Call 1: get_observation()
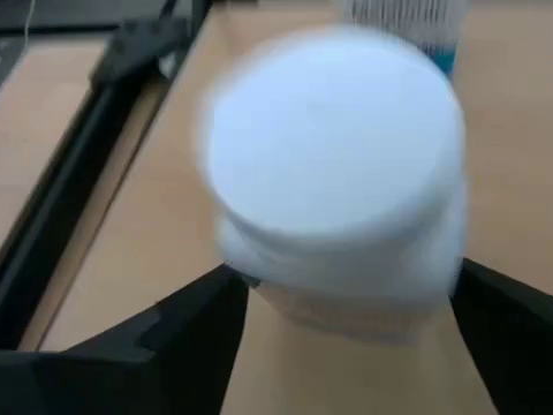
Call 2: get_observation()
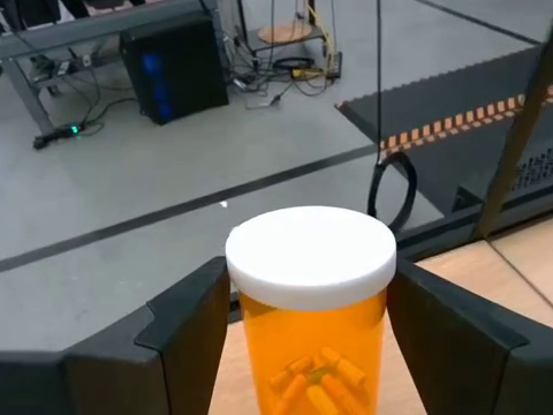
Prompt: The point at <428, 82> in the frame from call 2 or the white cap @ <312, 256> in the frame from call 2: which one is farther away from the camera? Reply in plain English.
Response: The point at <428, 82> in the frame from call 2.

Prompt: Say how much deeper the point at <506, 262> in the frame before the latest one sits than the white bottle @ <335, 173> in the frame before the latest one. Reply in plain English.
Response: Something like 0.056 m.

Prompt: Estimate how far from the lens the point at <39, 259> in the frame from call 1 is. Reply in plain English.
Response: Somewhere near 0.209 m.

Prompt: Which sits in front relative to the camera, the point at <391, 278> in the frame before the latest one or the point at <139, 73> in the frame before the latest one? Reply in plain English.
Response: The point at <391, 278> in the frame before the latest one is the nearer one.

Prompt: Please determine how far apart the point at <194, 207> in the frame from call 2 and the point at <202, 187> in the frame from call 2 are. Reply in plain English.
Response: About 0.127 m, straight-line.

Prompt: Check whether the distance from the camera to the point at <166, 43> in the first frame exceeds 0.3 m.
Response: no

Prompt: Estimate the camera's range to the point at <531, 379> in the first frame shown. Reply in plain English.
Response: Approximately 0.066 m.

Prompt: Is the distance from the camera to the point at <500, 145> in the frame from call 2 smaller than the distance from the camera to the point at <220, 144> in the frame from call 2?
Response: yes

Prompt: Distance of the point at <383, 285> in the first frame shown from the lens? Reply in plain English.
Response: Maybe 0.070 m.

